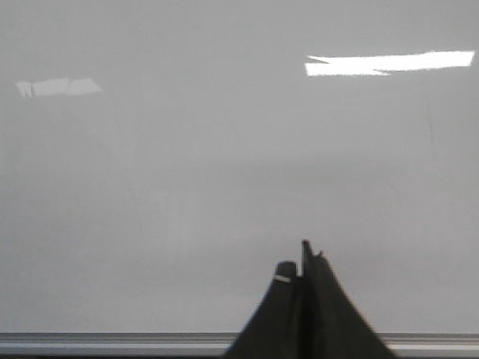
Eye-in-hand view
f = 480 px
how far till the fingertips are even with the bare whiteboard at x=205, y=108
Still 240 mm.

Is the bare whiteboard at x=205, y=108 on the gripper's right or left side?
Left for the bare whiteboard at x=205, y=108.

